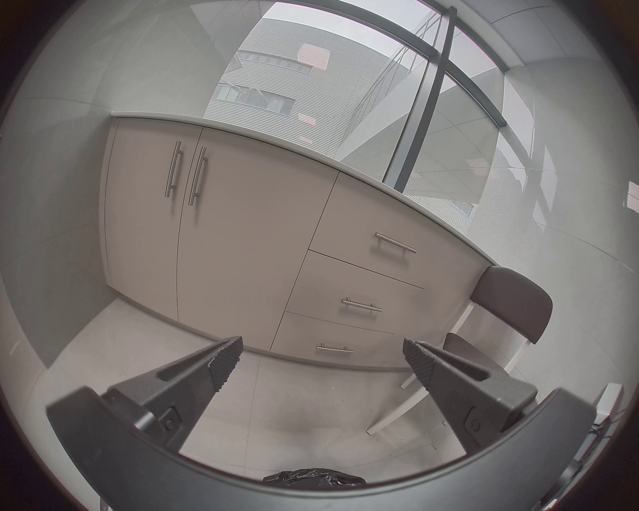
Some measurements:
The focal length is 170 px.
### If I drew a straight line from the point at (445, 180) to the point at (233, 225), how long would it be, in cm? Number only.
120.5

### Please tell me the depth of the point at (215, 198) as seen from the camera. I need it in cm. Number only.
38.9

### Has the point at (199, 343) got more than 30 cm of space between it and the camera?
yes

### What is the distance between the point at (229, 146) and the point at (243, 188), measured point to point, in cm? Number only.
11.3

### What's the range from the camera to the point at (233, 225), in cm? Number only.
42.0

